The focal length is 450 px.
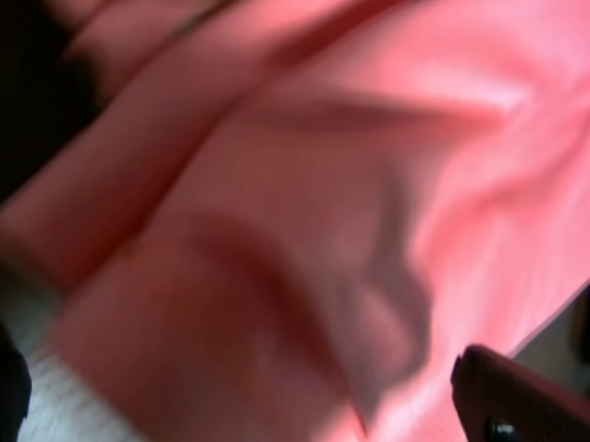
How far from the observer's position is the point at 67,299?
0.306ft

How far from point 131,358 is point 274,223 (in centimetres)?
4.5

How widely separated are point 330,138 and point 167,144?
1.71 inches

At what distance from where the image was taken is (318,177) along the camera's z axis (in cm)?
11.8

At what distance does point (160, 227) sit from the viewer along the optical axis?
0.325 feet

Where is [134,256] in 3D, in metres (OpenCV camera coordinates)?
(-0.036, 0.008, 0.096)

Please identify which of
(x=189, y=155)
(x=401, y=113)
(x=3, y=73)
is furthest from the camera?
(x=401, y=113)

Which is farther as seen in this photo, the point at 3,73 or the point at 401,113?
the point at 401,113

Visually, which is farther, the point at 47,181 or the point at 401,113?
the point at 401,113

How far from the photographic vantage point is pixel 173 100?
0.332 ft

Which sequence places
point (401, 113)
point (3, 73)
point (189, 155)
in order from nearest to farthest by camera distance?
point (3, 73) < point (189, 155) < point (401, 113)

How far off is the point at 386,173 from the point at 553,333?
7.98 inches

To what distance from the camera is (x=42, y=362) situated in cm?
9.6

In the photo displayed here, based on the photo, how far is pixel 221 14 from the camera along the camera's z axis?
0.345 feet

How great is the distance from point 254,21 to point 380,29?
1.53 inches

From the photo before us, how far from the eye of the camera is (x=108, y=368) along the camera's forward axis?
0.308ft

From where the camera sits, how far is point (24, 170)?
3.48 inches

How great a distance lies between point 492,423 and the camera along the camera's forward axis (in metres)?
0.09

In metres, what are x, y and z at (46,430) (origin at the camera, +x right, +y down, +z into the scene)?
(-0.058, 0.049, 0.099)

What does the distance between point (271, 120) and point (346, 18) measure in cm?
3.9

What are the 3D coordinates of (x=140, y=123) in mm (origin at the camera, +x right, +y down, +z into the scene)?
(-35, -22, 98)

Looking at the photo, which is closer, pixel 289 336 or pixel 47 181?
pixel 47 181
